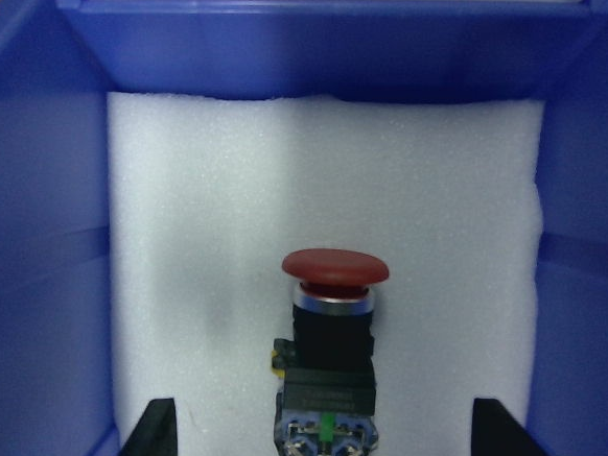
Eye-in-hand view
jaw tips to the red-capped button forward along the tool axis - 1.0 centimetres
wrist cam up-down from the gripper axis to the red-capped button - 4.6 centimetres up
